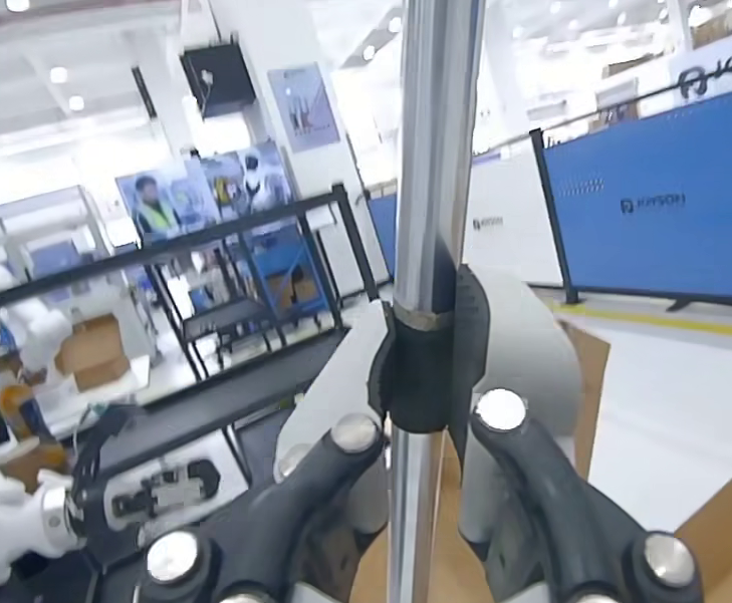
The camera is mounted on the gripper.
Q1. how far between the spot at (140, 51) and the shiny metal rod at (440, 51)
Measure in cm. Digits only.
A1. 571

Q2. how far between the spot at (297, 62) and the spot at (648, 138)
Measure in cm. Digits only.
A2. 207

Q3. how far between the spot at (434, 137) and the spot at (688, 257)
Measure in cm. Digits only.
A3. 243

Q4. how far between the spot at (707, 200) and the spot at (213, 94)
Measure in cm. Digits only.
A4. 299

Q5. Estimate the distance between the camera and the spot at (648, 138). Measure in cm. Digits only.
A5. 204

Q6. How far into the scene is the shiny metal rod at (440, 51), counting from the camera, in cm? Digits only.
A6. 9

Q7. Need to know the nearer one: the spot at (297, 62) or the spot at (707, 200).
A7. spot at (707, 200)

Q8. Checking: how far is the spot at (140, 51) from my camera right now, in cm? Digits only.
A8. 482

